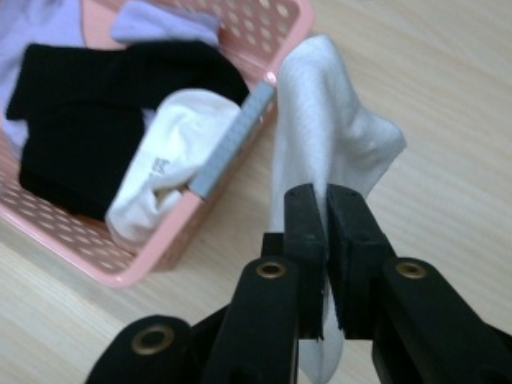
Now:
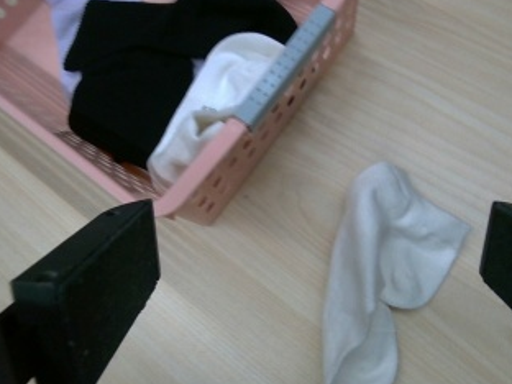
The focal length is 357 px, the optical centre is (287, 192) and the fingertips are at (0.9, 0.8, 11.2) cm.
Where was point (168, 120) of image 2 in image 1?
[123, 174]
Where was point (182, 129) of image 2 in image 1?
[140, 198]
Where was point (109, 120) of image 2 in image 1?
[62, 177]
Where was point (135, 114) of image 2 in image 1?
[89, 169]
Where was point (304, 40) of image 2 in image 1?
[253, 107]
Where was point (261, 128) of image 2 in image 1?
[215, 191]
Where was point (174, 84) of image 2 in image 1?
[126, 136]
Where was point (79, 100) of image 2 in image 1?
[29, 158]
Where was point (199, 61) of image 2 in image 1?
[149, 112]
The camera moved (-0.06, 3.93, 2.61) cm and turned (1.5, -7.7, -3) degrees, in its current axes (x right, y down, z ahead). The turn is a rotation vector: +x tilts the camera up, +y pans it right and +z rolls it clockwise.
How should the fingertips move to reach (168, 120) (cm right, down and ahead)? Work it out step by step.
In image 1: (123, 174)
Lens distortion: small
Without the rotation = (123, 174) rotated by (-1.5, 7.7, 3) degrees = (179, 177)
Parallax in y = 177 - 120 = 57 px
Pixels from centre = 177 - 192 = -15 px
Depth = (focal length * move down - pixels from centre * move ahead) / parallax = (357 * 3.93 - (-15) * 2.61) / 57 = (1403.01 - (-39.15)) / 57 = 1442.16 / 57 = 25.3 cm
Right of the camera = (x - centre x) * depth / focal length = (168 - 287) * 25.3 / 357 = -8.4 cm
Down from the camera = (y - centre y) * depth / focal length = (120 - 192) * 25.3 / 357 = -5.1 cm
Offset = (right, down, depth) - fingertips = (-8.4, -5.1, 25.3) - (0.9, 0.8, 11.2) = (-9.3, -5.9, 14.1) cm
Between the fingers? no
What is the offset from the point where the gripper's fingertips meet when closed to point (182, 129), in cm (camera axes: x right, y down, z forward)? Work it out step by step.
In image 1: (140, 198)
Lens distortion: small
Without the rotation = (140, 198) rotated by (-1.5, 7.7, 3) degrees = (193, 201)
Parallax in y = 201 - 129 = 72 px
Pixels from centre = 201 - 192 = 9 px
Depth = (focal length * move down - pixels from centre * move ahead) / parallax = (357 * 3.93 - 9 * 2.61) / 72 = (1403.01 - 23.49) / 72 = 1379.52 / 72 = 19.2 cm
Right of the camera = (x - centre x) * depth / focal length = (182 - 287) * 19.2 / 357 = -5.6 cm
Down from the camera = (y - centre y) * depth / focal length = (129 - 192) * 19.2 / 357 = -3.4 cm
Offset = (right, down, depth) - fingertips = (-5.6, -3.4, 19.2) - (0.9, 0.8, 11.2) = (-6.5, -4.2, 8.0) cm
Between the fingers? no
